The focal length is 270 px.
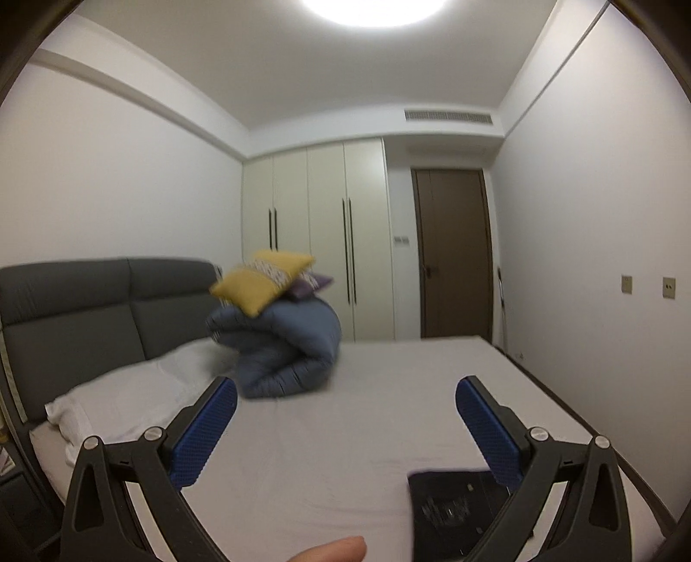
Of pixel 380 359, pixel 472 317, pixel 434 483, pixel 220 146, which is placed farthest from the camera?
pixel 472 317

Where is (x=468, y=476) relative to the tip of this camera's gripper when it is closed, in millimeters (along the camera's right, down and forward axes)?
(291, 392, 343)

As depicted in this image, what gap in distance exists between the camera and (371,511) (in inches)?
16.97

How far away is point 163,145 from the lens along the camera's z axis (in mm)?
1481

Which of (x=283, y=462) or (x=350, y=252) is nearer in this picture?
(x=283, y=462)

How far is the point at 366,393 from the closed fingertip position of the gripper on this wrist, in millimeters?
1001

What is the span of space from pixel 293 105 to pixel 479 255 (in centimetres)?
291.4

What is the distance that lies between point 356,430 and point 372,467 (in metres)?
0.196

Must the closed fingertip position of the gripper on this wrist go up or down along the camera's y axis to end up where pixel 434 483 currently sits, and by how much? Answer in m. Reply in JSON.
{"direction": "down", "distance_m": 0.395}

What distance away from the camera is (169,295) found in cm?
147.2

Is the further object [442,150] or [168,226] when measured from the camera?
[442,150]

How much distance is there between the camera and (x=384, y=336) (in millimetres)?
2852

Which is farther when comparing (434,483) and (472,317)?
(472,317)

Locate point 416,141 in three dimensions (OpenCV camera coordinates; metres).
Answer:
(0.824, -1.838, 2.649)

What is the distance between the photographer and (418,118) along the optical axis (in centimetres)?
244.3

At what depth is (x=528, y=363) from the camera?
2.315m

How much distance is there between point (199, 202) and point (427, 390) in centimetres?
232.3

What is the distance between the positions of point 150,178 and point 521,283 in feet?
11.928

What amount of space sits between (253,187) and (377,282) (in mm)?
1791

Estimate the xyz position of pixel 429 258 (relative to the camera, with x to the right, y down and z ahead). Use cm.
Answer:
(97.2, -45.3, 295.9)

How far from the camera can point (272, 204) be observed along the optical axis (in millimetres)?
2750

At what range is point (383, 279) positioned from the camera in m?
2.792

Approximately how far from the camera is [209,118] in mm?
1951

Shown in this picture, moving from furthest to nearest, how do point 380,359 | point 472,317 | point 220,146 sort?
point 472,317
point 220,146
point 380,359

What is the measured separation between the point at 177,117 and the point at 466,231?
3.327 m

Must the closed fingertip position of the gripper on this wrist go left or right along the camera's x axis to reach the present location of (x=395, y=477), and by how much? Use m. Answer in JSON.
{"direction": "right", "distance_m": 0.124}

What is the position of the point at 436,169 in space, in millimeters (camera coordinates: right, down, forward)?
(1123, -1584, 2867)
